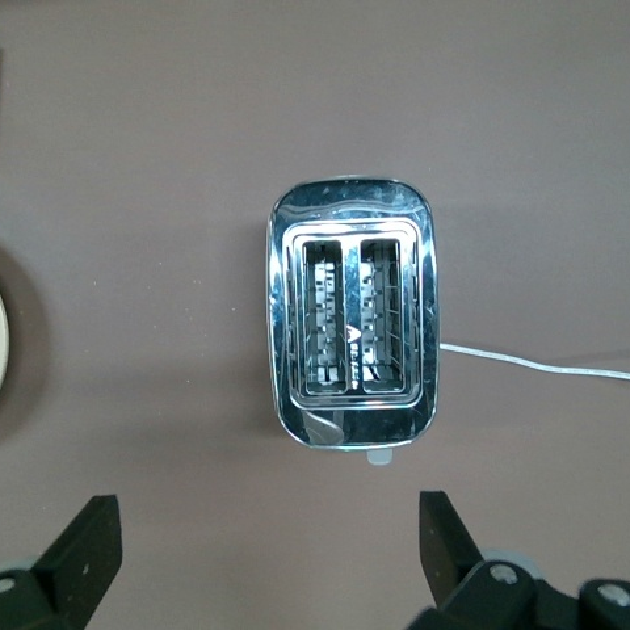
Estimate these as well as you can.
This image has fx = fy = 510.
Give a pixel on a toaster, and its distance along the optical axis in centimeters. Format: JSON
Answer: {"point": [355, 313], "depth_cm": 46}
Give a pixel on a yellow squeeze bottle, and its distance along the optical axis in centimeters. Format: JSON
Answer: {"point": null, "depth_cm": null}
